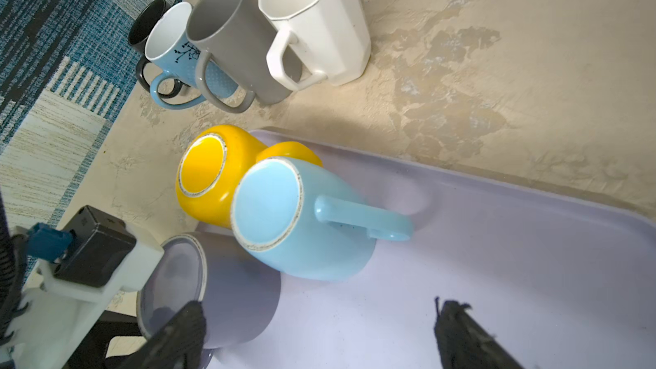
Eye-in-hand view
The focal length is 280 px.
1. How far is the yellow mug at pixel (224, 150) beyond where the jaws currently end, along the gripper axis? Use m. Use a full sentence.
For the fingertips to be even with the yellow mug at pixel (224, 150), the arm must advance 0.137 m.
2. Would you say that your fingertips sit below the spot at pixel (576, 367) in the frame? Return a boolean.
False.
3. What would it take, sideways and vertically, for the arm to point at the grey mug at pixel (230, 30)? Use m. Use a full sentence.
Relative to where the gripper currently aims, the grey mug at pixel (230, 30) lies 0.083 m to the left and 0.073 m up.
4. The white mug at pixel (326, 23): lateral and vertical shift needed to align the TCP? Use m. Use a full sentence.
You point straight at the white mug at pixel (326, 23) after moving 0.008 m to the right and 0.079 m up.
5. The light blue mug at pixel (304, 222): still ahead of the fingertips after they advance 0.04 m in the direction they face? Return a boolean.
true
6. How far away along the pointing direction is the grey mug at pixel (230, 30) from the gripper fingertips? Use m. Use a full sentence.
Looking down the gripper's axis, the fingertips are behind the grey mug at pixel (230, 30) by 0.230 m.
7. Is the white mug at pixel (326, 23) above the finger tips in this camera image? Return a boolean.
True.
